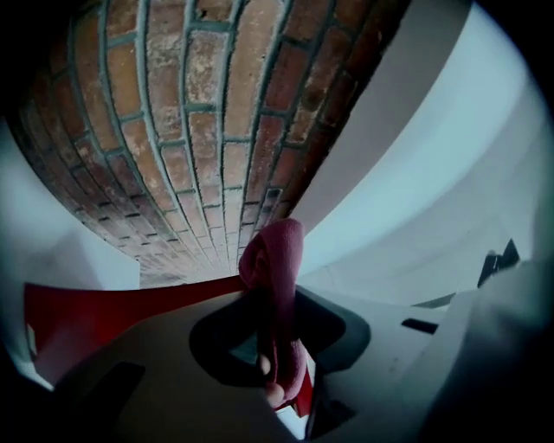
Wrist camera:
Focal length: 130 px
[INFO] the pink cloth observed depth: 9.3 centimetres
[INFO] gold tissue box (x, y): not found
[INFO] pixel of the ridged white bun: not in view
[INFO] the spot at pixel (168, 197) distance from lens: 25.0 centimetres
